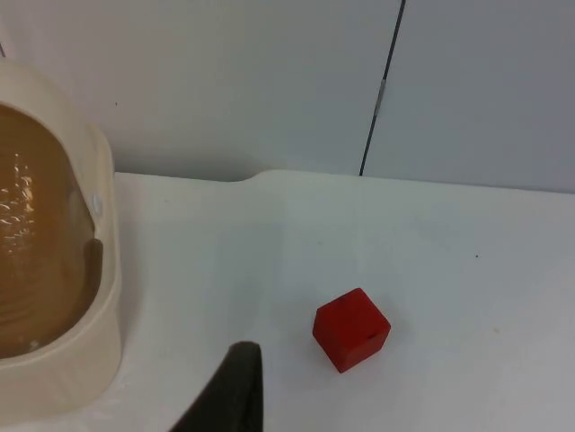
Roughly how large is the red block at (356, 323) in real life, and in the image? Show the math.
Real size ≈ 6.6 cm
Edge pixels: (323, 347), (377, 309)
Size in pixels = √((377 - 323)² + (347 - 309)²) = 66 px
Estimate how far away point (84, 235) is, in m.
0.422
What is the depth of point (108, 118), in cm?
64.9
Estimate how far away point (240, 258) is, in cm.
60.8
